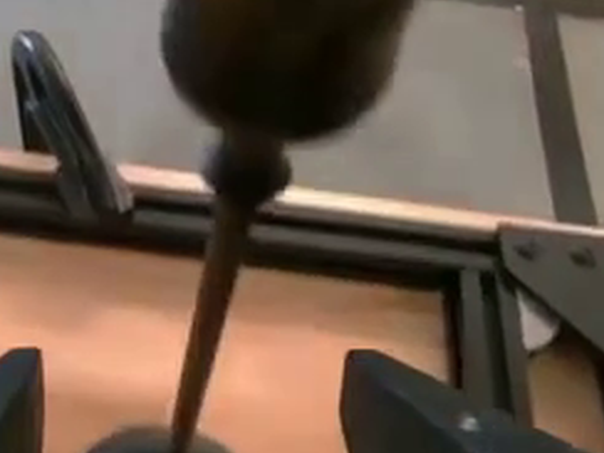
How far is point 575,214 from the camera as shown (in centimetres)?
153.8

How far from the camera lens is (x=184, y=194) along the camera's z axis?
1.013ft

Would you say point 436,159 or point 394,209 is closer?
point 394,209

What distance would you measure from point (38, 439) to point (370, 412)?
0.040m

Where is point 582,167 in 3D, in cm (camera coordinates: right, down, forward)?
(49.9, -10.7, 160.6)

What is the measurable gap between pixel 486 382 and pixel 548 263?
0.056m

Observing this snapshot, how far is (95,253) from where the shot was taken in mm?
311

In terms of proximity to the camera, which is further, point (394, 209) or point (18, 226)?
point (394, 209)

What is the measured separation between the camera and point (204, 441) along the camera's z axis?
27.3 centimetres

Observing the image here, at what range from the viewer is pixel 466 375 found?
295 mm

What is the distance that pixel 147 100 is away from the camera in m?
1.490

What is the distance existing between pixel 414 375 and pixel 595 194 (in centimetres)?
155.8

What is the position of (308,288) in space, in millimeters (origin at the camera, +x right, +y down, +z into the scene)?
(1, 24, 321)

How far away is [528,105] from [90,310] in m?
1.495

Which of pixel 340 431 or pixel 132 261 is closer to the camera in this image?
pixel 340 431

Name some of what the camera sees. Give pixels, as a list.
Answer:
- black candle stick holder (206,290)

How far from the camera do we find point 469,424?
0.085 metres

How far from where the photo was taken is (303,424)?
0.944 feet
